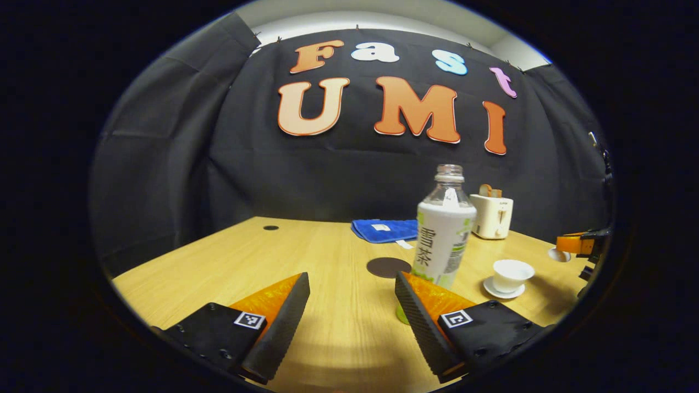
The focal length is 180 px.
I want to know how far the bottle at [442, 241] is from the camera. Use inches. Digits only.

5.4

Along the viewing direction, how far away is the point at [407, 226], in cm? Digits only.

61.0

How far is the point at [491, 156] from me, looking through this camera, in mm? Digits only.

669

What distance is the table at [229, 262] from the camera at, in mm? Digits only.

282

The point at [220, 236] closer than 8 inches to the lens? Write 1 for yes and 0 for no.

0

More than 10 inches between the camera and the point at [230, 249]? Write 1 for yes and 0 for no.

1

